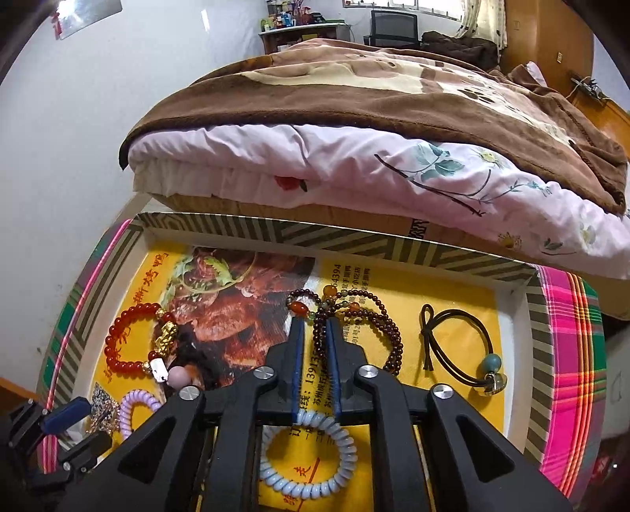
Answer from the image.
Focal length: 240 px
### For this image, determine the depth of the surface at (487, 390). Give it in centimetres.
Around 9 cm.

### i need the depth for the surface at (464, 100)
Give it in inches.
Around 18 in.

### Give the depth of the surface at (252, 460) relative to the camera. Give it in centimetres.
Around 4 cm.

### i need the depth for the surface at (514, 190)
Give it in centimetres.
Around 27 cm.

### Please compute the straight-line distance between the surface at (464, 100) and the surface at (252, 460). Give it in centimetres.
Around 79 cm.

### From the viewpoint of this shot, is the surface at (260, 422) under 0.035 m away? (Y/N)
N.

